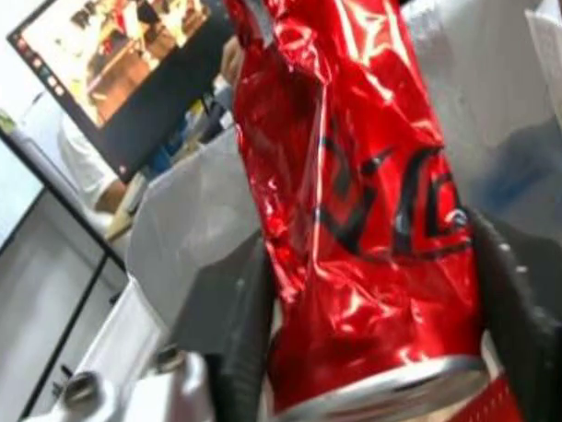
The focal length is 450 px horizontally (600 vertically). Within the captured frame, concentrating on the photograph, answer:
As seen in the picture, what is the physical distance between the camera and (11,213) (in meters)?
2.414

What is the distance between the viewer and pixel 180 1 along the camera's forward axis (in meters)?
1.197

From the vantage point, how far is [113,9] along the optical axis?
1.147 metres

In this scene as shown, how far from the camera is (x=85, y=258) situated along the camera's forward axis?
2.849 meters

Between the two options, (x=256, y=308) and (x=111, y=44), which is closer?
(x=256, y=308)

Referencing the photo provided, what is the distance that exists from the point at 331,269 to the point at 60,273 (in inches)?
113.73

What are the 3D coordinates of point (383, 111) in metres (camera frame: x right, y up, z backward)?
(0.025, 0.018, -0.106)

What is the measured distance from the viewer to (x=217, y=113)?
119.9cm

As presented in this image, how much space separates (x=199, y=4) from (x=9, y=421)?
1921 millimetres

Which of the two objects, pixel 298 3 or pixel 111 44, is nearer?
pixel 298 3

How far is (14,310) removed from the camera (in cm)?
242.6

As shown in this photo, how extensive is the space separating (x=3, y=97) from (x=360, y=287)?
292.9 centimetres

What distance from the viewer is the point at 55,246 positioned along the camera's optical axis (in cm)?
270.3

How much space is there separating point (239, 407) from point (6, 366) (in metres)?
2.675

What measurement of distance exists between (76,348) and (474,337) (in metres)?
2.875

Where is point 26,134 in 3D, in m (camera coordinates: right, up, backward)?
(-1.339, 0.306, -2.522)

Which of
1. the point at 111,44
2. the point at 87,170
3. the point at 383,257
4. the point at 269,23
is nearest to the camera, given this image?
the point at 383,257

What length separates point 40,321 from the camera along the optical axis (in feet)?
8.290

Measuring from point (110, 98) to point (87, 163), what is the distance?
0.762 meters

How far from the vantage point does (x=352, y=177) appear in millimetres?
104

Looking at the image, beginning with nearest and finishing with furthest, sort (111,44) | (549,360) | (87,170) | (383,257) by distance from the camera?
1. (549,360)
2. (383,257)
3. (111,44)
4. (87,170)

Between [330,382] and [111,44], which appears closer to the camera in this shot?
[330,382]

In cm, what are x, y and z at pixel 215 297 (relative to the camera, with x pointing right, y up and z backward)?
(-1.4, -1.4, -10.1)
